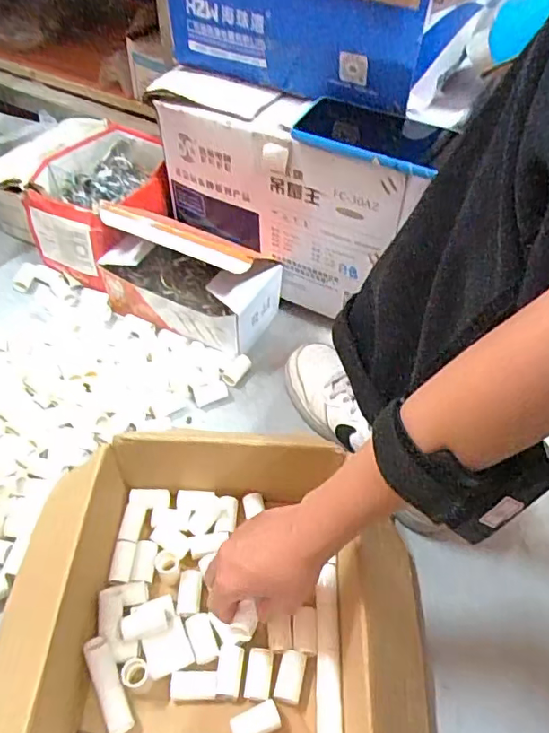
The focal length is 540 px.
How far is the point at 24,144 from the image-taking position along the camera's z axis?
2.355ft

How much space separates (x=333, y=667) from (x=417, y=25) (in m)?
0.524

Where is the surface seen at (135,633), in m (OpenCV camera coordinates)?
(-0.109, 0.210, 0.419)

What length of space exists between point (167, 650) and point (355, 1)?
1.789 feet

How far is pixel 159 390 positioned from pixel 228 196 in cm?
22.7

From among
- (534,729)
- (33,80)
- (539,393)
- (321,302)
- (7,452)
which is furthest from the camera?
(33,80)

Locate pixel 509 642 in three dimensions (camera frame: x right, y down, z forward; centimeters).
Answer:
(20.0, 23.5, 45.3)

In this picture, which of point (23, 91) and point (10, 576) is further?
point (23, 91)

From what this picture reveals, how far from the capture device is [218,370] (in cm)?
61.7

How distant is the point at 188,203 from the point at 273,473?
13.35 inches

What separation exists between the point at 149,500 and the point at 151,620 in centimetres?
11.0

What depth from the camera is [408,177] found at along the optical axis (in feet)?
1.565

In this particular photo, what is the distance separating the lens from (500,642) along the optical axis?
0.453 metres

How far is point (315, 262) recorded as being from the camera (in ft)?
1.977

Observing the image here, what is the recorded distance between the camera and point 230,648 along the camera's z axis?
422 millimetres

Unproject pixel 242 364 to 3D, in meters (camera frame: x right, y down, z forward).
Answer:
(-0.036, -0.002, 0.618)

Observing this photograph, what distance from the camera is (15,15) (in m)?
0.793

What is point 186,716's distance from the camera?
405 millimetres

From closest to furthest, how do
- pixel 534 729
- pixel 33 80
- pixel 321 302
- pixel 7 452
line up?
pixel 534 729
pixel 7 452
pixel 321 302
pixel 33 80

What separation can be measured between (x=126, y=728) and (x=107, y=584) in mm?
106

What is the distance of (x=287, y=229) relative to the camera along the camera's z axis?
1.934 feet

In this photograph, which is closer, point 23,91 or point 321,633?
point 321,633

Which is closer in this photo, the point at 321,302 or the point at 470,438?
the point at 470,438
